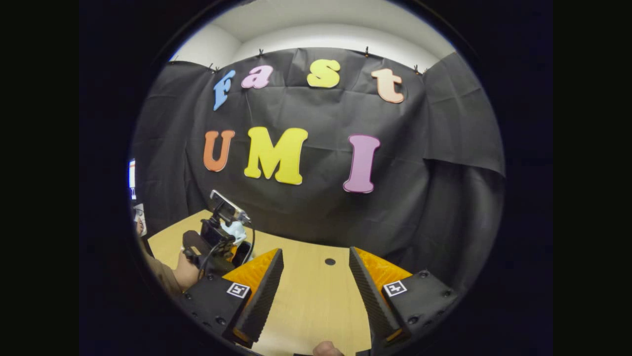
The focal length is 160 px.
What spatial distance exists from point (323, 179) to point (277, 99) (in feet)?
1.982

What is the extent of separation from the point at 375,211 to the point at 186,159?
5.140ft

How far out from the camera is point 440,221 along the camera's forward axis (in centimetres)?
63.2

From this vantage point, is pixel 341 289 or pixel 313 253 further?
pixel 313 253

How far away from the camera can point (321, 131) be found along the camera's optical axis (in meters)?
0.761

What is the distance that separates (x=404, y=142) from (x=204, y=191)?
1.482 m

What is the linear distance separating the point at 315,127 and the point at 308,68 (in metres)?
0.488

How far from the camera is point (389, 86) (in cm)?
70.5

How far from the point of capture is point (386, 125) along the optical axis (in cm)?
72.0

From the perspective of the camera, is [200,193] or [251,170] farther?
[200,193]

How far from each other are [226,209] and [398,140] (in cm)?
85.5

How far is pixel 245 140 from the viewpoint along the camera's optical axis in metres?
0.862

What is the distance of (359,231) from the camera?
31.68 inches

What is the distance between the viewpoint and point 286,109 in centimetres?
78.2

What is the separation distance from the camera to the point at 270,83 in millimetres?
783

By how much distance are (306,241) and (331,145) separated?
24.61 inches

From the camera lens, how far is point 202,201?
40.93 inches

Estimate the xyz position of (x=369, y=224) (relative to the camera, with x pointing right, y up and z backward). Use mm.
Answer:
(291, -276, -797)

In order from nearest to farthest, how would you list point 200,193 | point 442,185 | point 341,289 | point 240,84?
point 341,289 < point 442,185 < point 240,84 < point 200,193

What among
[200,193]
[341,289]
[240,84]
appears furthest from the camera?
[200,193]

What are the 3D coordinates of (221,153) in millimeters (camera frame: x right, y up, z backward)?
(-665, 217, -919)

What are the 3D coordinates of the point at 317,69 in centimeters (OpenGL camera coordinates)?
(0.0, 77.6, -72.8)

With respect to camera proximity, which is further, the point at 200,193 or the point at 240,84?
the point at 200,193
